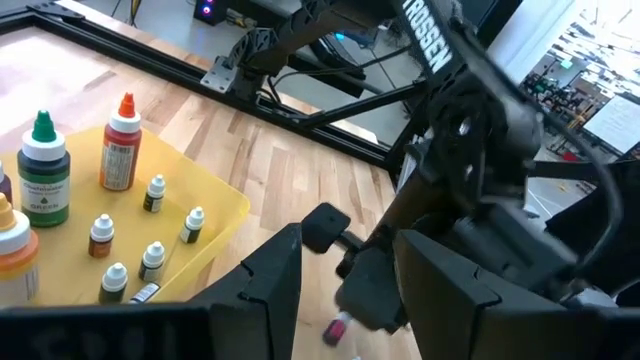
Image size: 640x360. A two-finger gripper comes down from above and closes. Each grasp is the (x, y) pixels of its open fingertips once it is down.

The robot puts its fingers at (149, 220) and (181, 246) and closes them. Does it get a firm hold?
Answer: No

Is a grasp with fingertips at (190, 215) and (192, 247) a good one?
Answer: Yes

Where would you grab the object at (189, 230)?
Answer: [[181, 215], [202, 247]]

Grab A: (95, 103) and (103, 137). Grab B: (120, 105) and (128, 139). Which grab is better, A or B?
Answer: B

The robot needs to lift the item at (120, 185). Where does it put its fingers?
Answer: [[103, 109], [143, 134]]

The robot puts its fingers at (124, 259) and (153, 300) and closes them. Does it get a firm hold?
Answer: No

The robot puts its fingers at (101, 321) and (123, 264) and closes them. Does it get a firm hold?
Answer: Yes

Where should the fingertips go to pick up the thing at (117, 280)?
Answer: [[99, 269], [128, 313]]

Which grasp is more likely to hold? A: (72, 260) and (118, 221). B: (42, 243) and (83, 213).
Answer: A

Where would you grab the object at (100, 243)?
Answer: [[66, 248], [131, 235]]

